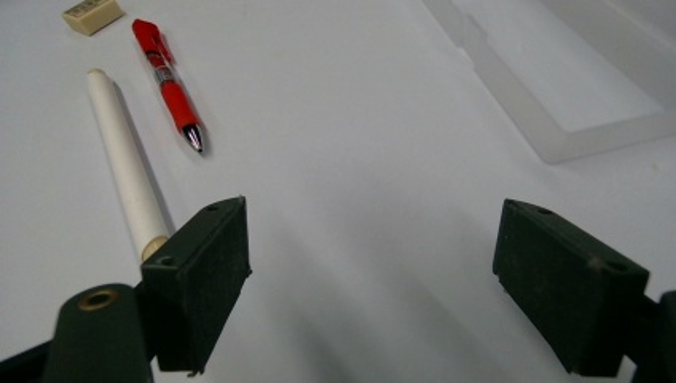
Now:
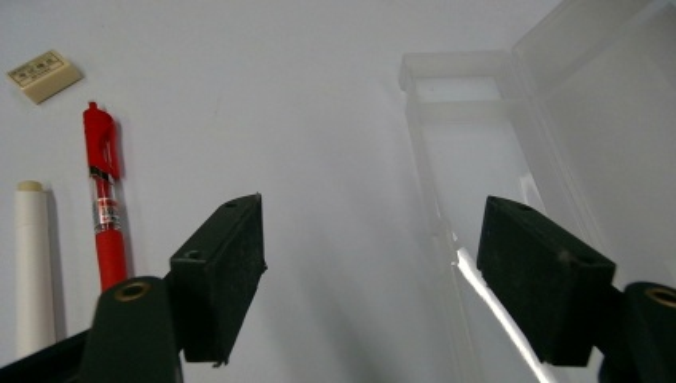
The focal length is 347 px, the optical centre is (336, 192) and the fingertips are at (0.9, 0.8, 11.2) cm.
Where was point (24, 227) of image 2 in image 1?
[98, 93]
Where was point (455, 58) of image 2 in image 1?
out of view
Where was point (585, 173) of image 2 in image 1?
out of view
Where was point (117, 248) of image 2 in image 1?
[181, 94]
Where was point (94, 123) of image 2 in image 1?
[143, 29]
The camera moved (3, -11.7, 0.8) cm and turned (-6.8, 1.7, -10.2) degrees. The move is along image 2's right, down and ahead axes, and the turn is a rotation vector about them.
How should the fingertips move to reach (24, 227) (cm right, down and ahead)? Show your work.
Same point in image 1: (98, 93)
Lens distortion: small
Without the rotation = (98, 93) rotated by (6.8, -1.7, 10.2) degrees = (97, -1)
Parallax in y = -1 − 227 = -228 px
Pixels from centre = -1 − 192 = -193 px
Depth = (focal length × move down − pixels from centre × move ahead) / parallax = (347 × (-11.7) − (-193) × 0.8) / (-228) = (-4059.9 − (-154.4)) / (-228) = -3905.5 / (-228) = 17.1 cm
Right of the camera = (x − centre x) × depth / focal length = (24 − 336) × 17.1 / 347 = -15.4 cm
Down from the camera = (y − centre y) × depth / focal length = (227 − 192) × 17.1 / 347 = 1.7 cm
From the fingertips = (right, down, depth) − fingertips = (-15.4, 1.7, 17.1) − (0.9, 0.8, 11.2) = (-16.3, 0.9, 5.9) cm
Between the fingers? no
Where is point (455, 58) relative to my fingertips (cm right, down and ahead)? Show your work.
Same point in image 1: out of view, so can't triangulate
Estimated depth ≈ 23.3 cm
Right of the camera = (x − centre x) × depth / focal length = (455 − 336) × 23.3 / 347 = 8.0 cm
Down from the camera = (y − centre y) × depth / focal length = (58 − 192) × 23.3 / 347 = -9.0 cm
From the fingertips = (right, down, depth) − fingertips = (8.0, -9.0, 23.3) − (0.9, 0.8, 11.2) = (7.1, -9.8, 12.1) cm
Between the fingers? no
